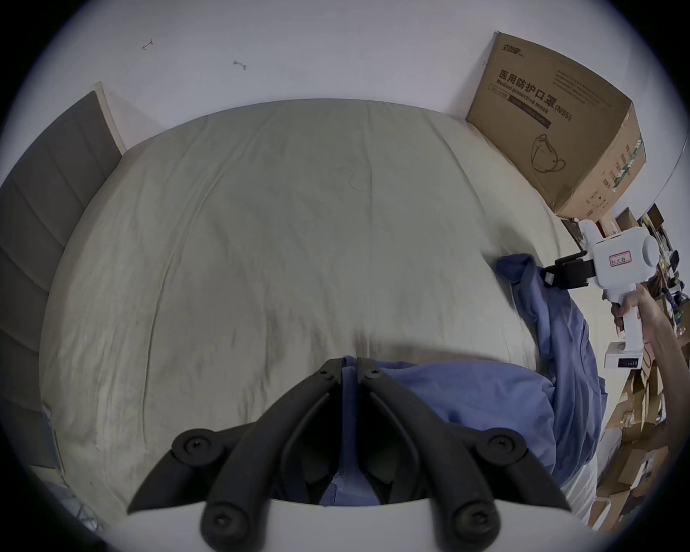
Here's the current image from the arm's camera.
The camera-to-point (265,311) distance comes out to 21 cm.
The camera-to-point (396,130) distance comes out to 46 cm.
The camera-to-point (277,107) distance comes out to 51 cm.
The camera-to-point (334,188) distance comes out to 31 cm.
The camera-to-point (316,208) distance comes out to 29 cm.
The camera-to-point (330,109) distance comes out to 50 cm.
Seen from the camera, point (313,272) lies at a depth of 24 cm.
